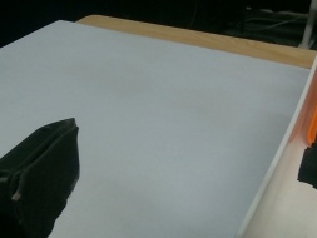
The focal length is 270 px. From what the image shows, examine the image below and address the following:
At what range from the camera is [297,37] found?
1.729 m

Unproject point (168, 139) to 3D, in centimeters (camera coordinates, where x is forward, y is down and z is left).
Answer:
(30.5, 2.3, -1.1)

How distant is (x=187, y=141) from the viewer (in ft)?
0.984

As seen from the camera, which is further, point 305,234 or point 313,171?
point 305,234

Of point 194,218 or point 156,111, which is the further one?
point 156,111

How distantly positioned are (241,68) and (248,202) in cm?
22.4

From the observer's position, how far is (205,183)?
255mm

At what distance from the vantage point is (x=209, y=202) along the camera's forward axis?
0.786 ft

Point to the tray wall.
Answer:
[277,175]

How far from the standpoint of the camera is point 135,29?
23.61 inches

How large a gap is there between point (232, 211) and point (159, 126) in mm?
132

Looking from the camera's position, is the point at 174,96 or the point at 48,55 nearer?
the point at 174,96

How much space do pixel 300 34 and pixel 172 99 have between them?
1746 mm

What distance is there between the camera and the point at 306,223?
209mm

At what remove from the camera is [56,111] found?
1.220ft

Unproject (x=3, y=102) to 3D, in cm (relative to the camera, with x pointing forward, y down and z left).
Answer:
(40.6, -2.5, 22.9)

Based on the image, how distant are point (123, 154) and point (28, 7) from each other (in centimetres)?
112.5

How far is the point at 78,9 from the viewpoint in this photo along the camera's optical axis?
140.4 cm
